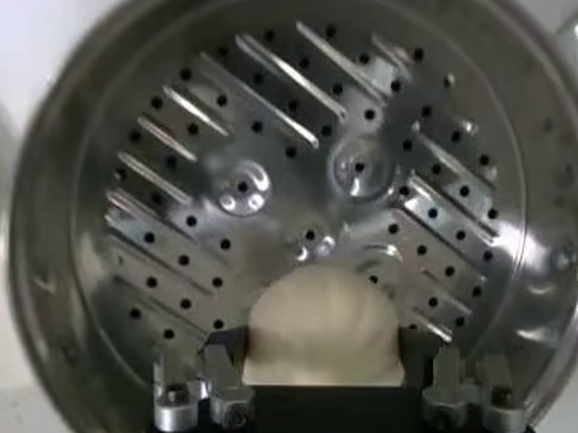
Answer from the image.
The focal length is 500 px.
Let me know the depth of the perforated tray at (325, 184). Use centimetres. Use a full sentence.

The z-distance from the camera to the perforated tray at (325, 184) is 29.9 cm.

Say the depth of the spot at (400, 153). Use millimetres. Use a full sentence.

The range from the camera to the spot at (400, 153) is 301 mm.

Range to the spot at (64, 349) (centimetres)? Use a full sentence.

From the lens, the spot at (64, 349) is about 24.9 cm away.

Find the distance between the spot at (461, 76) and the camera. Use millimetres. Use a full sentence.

In this image, the depth of the spot at (461, 76) is roughly 294 mm.

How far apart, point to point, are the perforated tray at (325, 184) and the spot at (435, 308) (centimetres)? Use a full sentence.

From the perforated tray at (325, 184) to the spot at (435, 308) it is 11.2 cm.

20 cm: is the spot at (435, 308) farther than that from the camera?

Yes.

